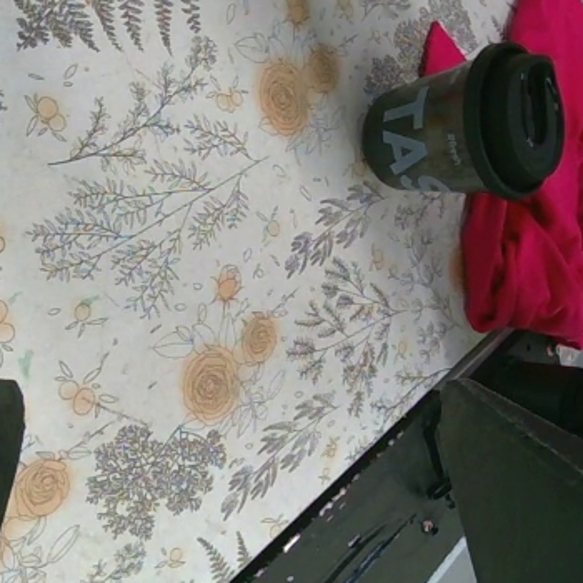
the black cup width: 72mm.
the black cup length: 114mm.
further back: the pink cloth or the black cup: The pink cloth.
